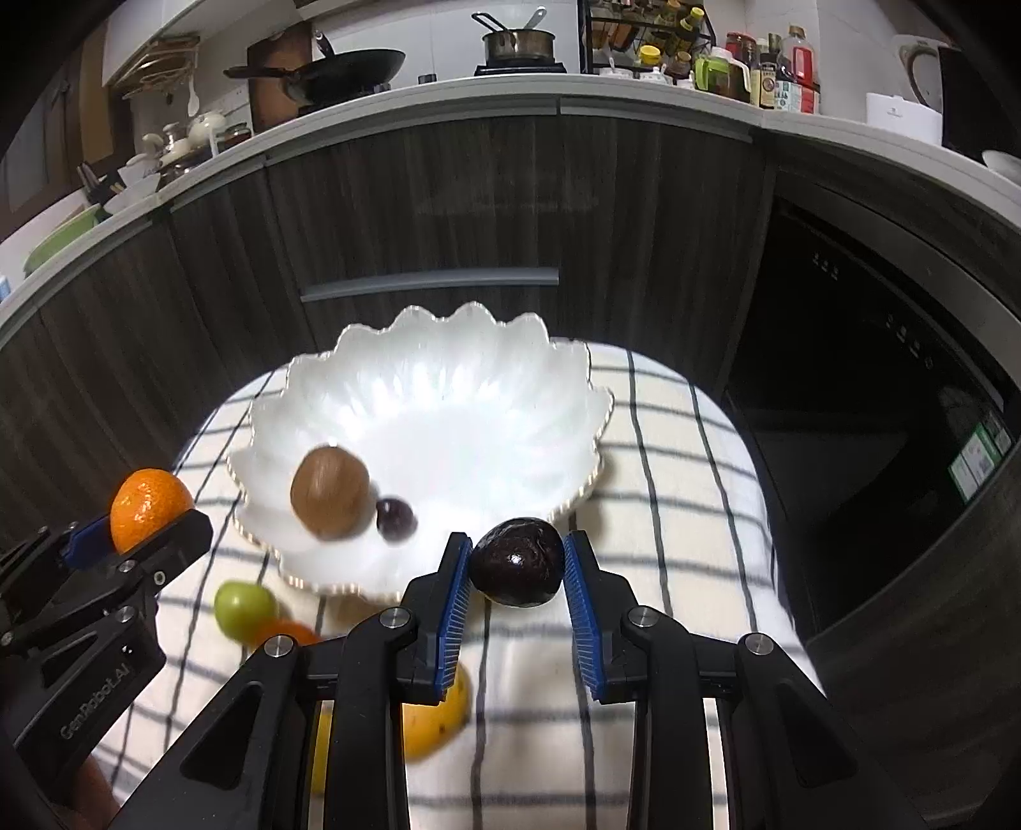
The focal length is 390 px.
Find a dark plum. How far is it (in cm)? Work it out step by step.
Location: (519, 562)
Opposite edges: (513, 607), (520, 517)
Size in pixels = sqrt((520 - 513)^2 + (607 - 517)^2) = 90 px
Real size ≈ 2.7 cm
Depth = focal length * real size / size in pixels = 390 * 2.7 / 90 = 11.7 cm
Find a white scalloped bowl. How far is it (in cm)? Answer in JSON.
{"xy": [511, 377], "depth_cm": 35.2}
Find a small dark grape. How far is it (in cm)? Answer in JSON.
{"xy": [396, 511], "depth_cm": 25.3}
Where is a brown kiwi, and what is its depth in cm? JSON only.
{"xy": [330, 492], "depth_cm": 24.1}
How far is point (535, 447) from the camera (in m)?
0.309
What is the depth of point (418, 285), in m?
0.754
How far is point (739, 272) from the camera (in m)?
0.665
